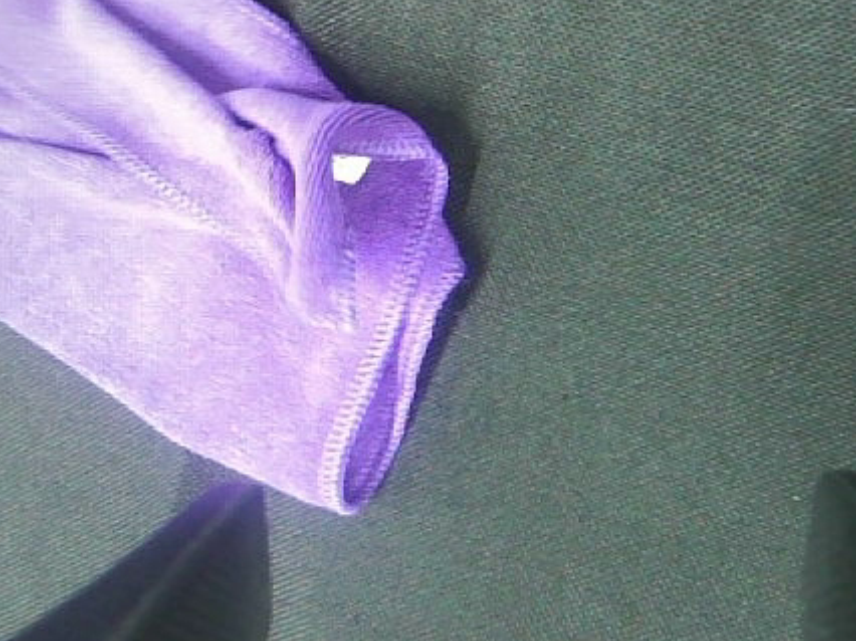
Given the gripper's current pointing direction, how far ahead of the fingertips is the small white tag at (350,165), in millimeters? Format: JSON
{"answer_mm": 165}

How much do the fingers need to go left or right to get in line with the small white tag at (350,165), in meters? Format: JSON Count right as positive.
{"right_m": -0.045}

